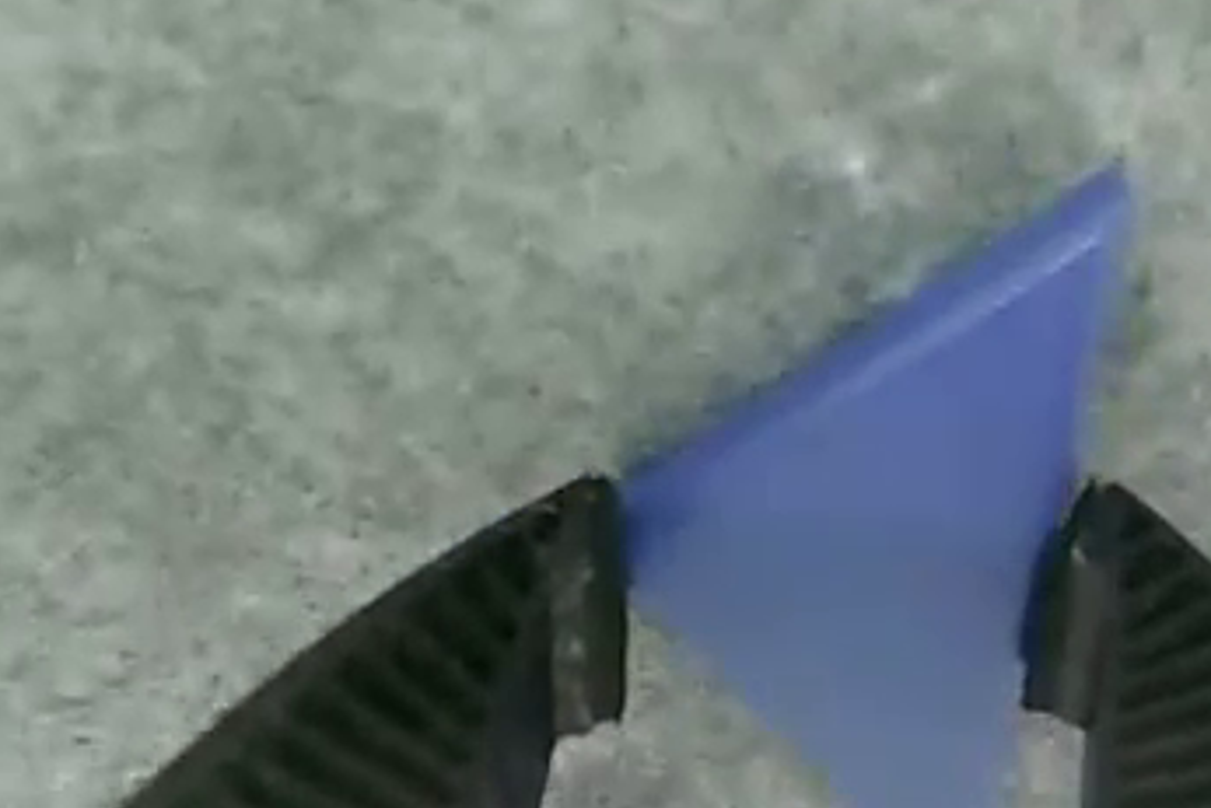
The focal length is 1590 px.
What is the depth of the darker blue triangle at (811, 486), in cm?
12.6
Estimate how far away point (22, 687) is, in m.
0.14
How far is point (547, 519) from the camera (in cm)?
12.1
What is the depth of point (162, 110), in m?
0.12
